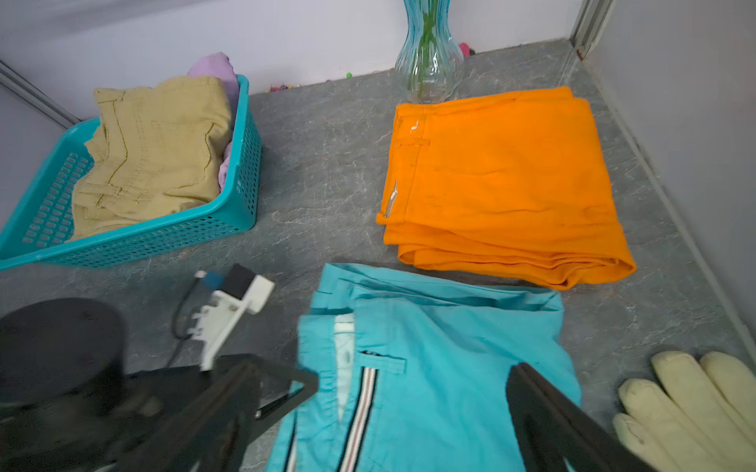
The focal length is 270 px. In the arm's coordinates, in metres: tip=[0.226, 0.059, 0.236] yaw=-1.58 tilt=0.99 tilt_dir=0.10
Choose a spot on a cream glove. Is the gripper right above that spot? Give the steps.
Cream glove: at (686, 401)
Spot straight below the gripper: (414, 391)
Gap right in the picture ≈ 0.250 m
Gap up in the picture ≈ -0.007 m
Picture right, in the arm's axes = (cos(yaw), sin(yaw)) = (cos(-1.58), sin(-1.58)) = (-0.009, -1.000)
Picture up, in the arm's axes = (-sin(yaw), cos(yaw)) = (1.000, -0.009)
Move = gap right × picture right + gap up × picture up = 0.250 × (-0.009, -1.000) + (-0.007) × (1.000, -0.009) = (-0.009, -0.250) m
Goal = tip + move = (0.226, 0.059) + (-0.009, -0.250) = (0.217, -0.191) m
Distance to move = √((-0.009)² + (-0.250)²) = 0.250 m
Lined up (within 0.02 m)? 0.250 ≥ 0.02, so no
